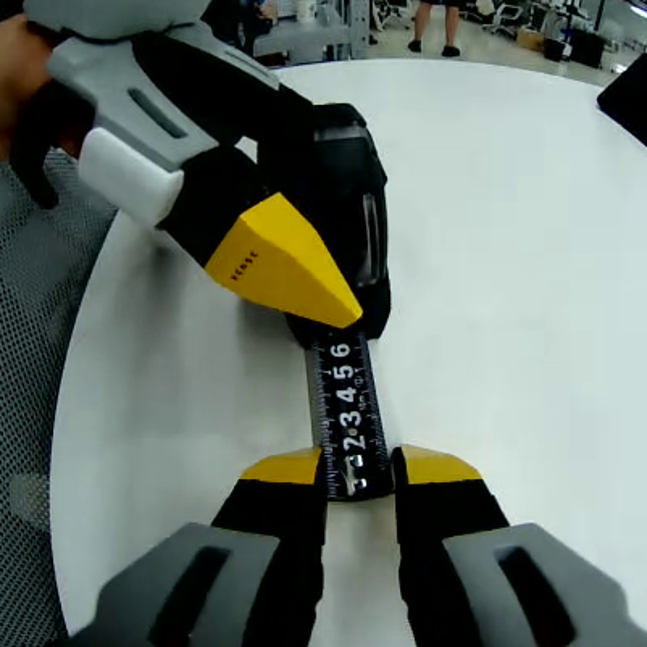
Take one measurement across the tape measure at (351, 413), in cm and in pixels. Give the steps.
Physical span ≈ 2.4 cm
Edges: (314, 421), (378, 409)
Span in the image = √((378 - 314)² + (421 - 409)²) = 65 px
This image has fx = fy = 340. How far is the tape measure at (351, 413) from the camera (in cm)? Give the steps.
Distance from the camera = focal length · physical span / span in the image = 340 · 2.4 / 65 = 12.6 cm
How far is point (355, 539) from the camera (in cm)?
10.4
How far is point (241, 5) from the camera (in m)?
0.665
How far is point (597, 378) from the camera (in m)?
0.135
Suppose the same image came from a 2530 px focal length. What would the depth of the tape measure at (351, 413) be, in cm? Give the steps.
Distance from the camera = focal length · physical span / span in the image = 2530 · 2.4 / 65 = 93.4 cm
